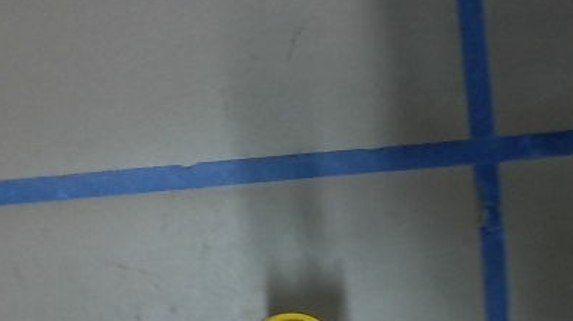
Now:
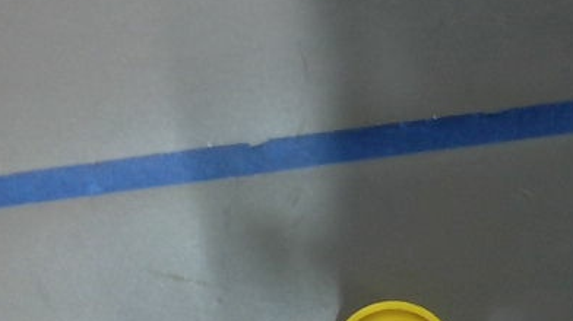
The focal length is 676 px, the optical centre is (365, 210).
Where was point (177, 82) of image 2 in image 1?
[129, 117]
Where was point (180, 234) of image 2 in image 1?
[127, 233]
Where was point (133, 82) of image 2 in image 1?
[95, 116]
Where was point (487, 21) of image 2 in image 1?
[367, 79]
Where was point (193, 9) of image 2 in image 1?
[143, 63]
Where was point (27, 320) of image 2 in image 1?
[5, 295]
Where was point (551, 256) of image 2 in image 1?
[417, 262]
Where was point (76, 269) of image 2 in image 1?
[45, 257]
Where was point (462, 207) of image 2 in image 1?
[347, 221]
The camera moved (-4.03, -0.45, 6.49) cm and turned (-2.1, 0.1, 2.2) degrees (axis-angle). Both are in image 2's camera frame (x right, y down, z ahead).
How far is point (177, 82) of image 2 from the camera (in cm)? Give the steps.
Same point in image 1: (129, 117)
Lens distortion: small
Corrected for the turn = (129, 117) rotated by (2.1, -0.1, -2.2) degrees = (122, 101)
Shift in x = 122 - 177 = -55 px
Pixels from centre = 122 - 365 = -243 px
Depth = (focal length · move right - pixels from centre · move ahead) / shift = (676 · (-4.03) - (-243) · 6.49) / (-55) = (-2724.28 - (-1577.07)) / (-55) = -1147.21 / (-55) = 20.9 cm
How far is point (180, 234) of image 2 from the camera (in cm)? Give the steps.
Same point in image 1: (127, 233)
Lens distortion: small
Corrected for the turn = (127, 233) rotated by (2.1, -0.1, -2.2) degrees = (126, 217)
Shift in x = 126 - 180 = -54 px
Pixels from centre = 126 - 365 = -239 px
Depth = (focal length · move right - pixels from centre · move ahead) / shift = (676 · (-4.03) - (-239) · 6.49) / (-54) = (-2724.28 - (-1551.11)) / (-54) = -1173.17 / (-54) = 21.7 cm
